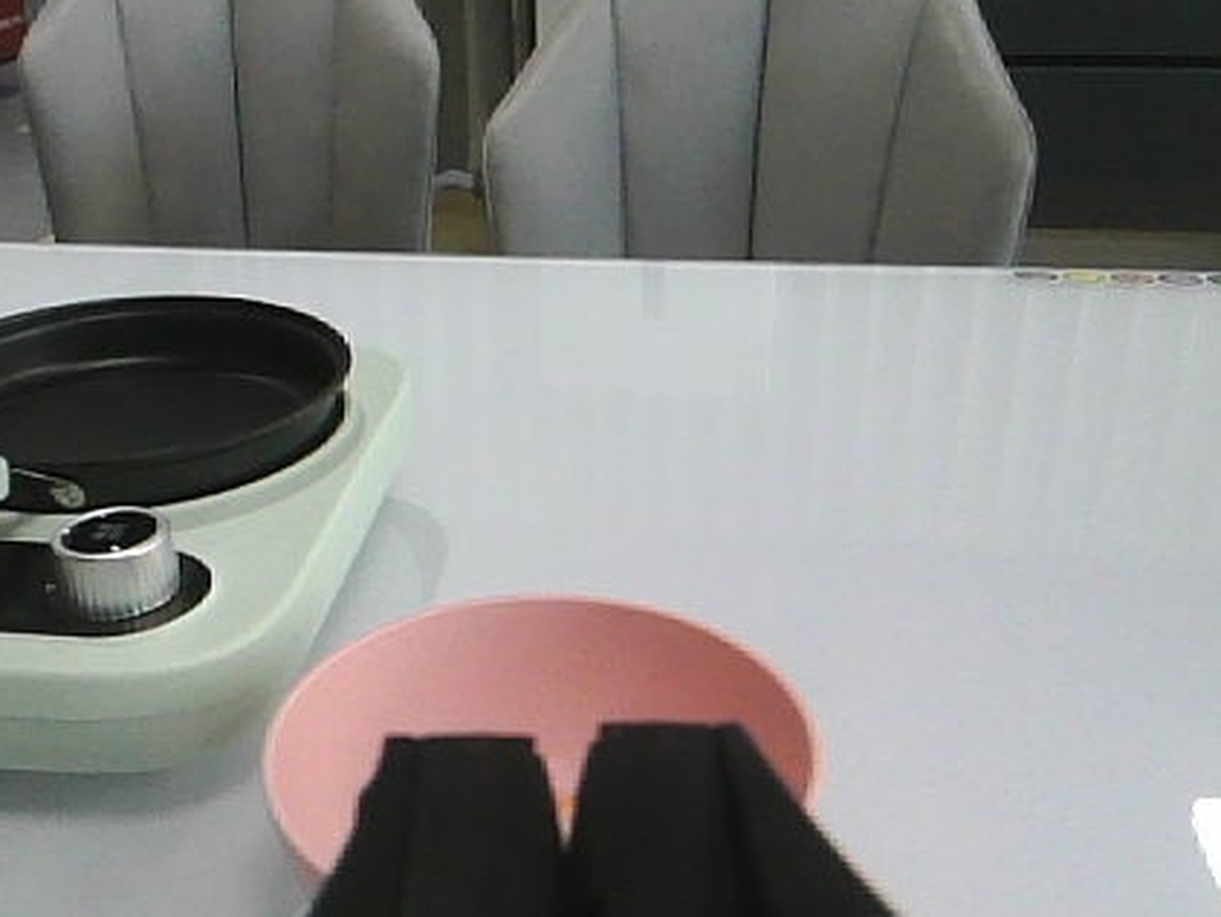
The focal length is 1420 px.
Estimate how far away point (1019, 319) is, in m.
0.794
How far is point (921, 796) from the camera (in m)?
0.409
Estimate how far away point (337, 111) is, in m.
1.763
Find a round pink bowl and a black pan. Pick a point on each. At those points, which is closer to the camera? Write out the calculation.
Round pink bowl: pixel (545, 669), depth ~ 39.0 cm
Black pan: pixel (166, 397), depth ~ 54.6 cm
Depths: 39.0 < 54.6
Answer: round pink bowl
